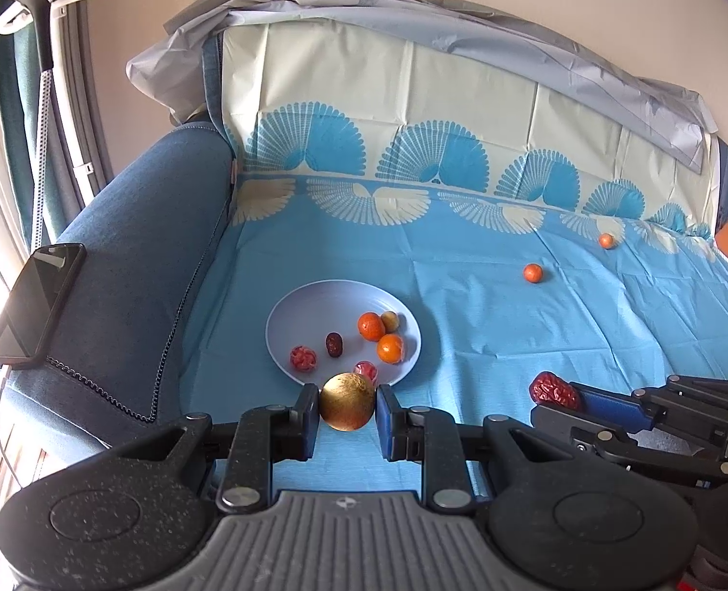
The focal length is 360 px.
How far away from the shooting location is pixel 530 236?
2.362 ft

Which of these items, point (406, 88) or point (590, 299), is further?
point (406, 88)

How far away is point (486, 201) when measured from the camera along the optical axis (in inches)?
31.52

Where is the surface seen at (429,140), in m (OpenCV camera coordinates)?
(0.146, -0.343, 0.732)

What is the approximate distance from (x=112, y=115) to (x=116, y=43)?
0.226 m

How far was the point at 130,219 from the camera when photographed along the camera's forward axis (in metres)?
0.371

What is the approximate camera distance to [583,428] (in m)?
0.130

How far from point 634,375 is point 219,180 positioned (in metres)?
0.797

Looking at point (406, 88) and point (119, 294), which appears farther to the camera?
point (406, 88)

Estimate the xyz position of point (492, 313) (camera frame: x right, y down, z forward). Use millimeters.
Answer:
(200, 26, 533)

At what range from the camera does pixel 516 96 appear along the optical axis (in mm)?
690

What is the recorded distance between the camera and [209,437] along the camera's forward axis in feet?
0.283

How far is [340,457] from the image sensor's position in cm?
34.4

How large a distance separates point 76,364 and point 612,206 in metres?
1.198

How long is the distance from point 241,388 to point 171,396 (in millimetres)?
81

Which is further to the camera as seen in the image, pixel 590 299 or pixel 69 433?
pixel 590 299

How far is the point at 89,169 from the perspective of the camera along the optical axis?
0.616 meters

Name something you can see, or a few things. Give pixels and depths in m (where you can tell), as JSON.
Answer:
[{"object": "small yellowish fruit", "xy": [390, 320], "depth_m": 0.472}, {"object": "blue fabric armrest", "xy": [142, 253], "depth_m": 0.357}, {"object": "dark phone", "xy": [34, 303]}, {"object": "round golden-brown fruit", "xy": [347, 402], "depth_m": 0.130}, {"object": "pale lavender plate", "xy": [310, 302], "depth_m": 0.490}, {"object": "small dark date", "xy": [334, 345], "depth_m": 0.432}]
